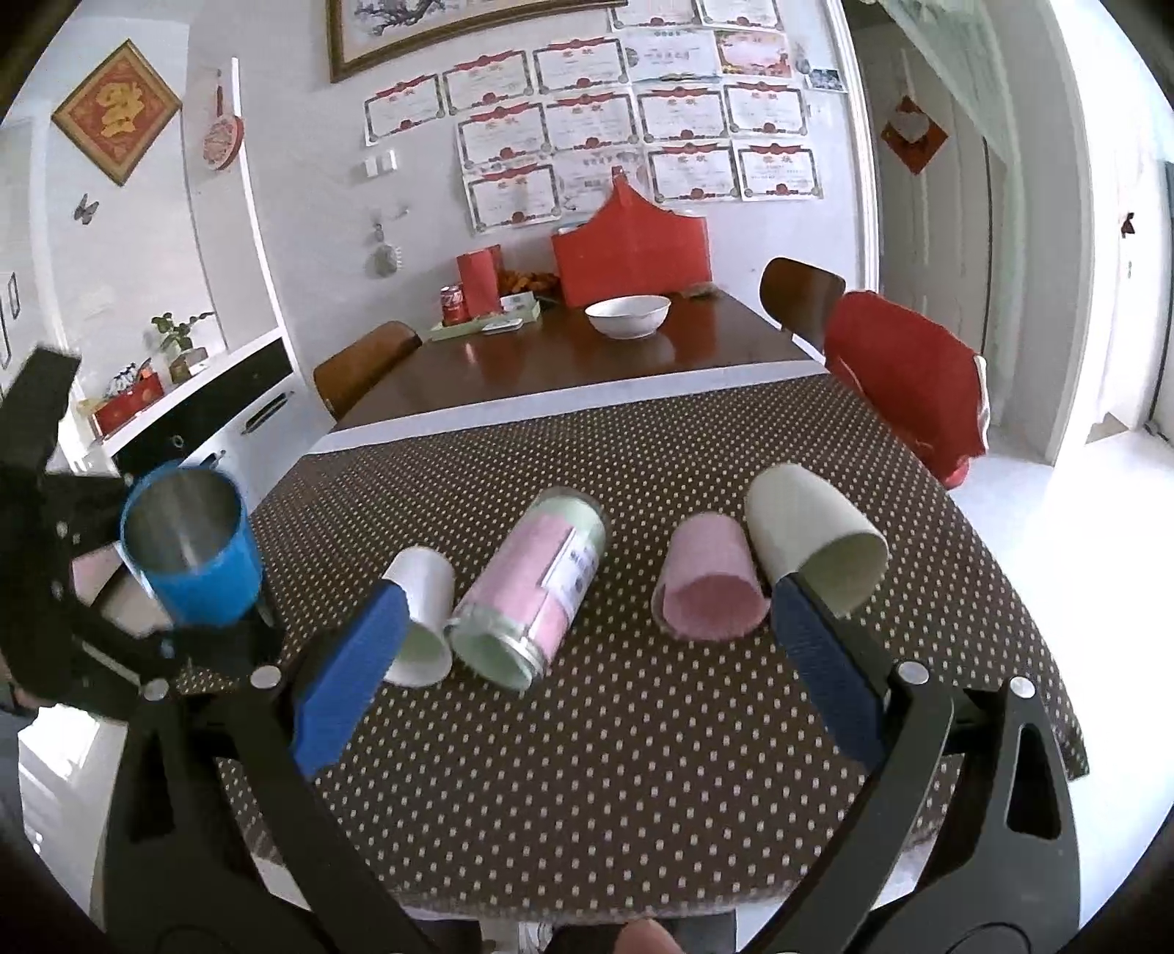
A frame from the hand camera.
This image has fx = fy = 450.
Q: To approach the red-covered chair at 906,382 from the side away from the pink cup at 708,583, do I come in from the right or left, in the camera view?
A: right
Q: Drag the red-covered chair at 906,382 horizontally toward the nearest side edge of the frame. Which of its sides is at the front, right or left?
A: right
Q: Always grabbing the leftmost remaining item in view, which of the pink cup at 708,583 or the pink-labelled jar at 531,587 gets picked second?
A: the pink cup
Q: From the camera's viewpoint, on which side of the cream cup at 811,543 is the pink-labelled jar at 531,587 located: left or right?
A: left
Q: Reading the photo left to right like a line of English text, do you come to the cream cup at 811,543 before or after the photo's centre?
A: after
